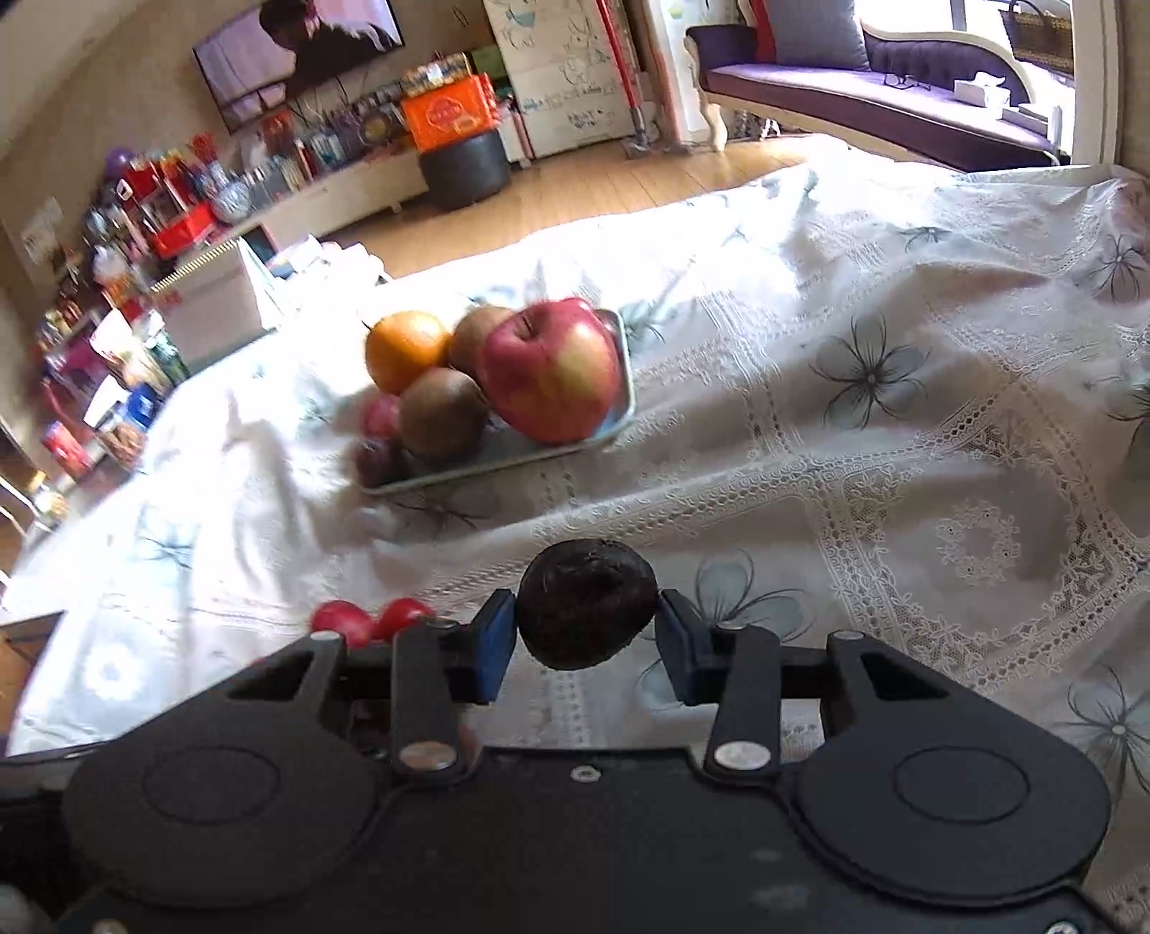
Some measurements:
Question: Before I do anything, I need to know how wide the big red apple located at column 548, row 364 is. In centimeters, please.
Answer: around 7.3 cm

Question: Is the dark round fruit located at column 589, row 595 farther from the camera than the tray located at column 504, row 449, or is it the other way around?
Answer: the tray

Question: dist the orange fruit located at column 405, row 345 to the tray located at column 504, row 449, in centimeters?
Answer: around 11.6 cm

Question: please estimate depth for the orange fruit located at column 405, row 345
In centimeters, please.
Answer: around 35.7 cm

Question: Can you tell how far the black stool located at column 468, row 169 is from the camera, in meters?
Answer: around 2.051 m

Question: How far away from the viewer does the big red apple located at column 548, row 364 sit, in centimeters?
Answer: around 26.4 cm

